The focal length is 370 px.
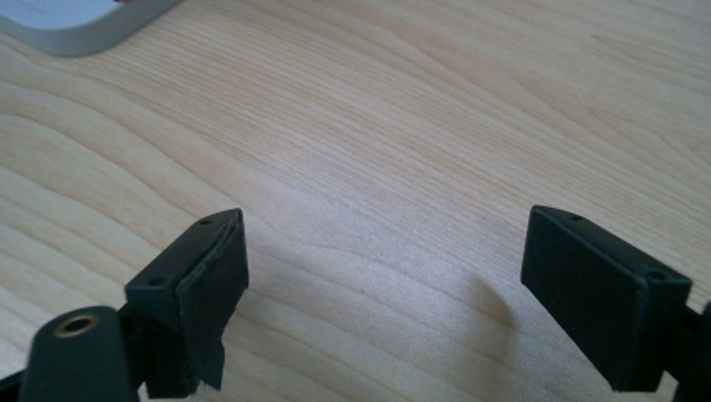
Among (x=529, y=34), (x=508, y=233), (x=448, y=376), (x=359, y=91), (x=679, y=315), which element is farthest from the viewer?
(x=529, y=34)

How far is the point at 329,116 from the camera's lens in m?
0.143

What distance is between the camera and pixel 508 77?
160mm

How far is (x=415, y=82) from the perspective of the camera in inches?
6.11

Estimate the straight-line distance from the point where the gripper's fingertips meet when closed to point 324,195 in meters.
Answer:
0.024

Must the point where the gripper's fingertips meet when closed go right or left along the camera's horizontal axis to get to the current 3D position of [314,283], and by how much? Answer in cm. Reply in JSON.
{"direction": "left", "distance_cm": 2.1}

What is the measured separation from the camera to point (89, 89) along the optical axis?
0.468 ft

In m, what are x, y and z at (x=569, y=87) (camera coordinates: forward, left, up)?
(0.160, -0.095, 0.050)

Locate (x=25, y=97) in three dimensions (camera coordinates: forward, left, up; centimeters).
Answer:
(13.9, 12.6, 3.9)

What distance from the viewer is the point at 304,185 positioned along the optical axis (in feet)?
0.412

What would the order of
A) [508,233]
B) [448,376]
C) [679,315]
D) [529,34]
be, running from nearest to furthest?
[679,315], [448,376], [508,233], [529,34]

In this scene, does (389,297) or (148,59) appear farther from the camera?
(148,59)

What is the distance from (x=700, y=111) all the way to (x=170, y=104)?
222 mm

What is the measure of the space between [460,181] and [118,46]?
155mm

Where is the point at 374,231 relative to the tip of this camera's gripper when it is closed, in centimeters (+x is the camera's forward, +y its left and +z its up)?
(0.6, 0.2, -0.4)

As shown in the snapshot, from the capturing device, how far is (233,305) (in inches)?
3.18

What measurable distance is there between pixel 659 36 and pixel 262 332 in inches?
9.14

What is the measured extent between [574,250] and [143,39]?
0.182 meters

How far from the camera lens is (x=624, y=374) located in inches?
2.56

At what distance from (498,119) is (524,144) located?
1.5cm

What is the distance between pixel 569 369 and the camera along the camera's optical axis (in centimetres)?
10.0

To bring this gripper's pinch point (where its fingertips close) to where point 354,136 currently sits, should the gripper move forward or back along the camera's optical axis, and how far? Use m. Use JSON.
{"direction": "forward", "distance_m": 0.026}

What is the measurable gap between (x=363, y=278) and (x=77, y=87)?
13.5 cm

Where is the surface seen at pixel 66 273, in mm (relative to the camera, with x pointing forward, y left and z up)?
(105, 84, -21)

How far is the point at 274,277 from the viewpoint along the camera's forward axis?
10.8 centimetres

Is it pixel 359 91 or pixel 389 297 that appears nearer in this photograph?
pixel 389 297

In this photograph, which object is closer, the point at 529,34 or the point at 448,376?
the point at 448,376
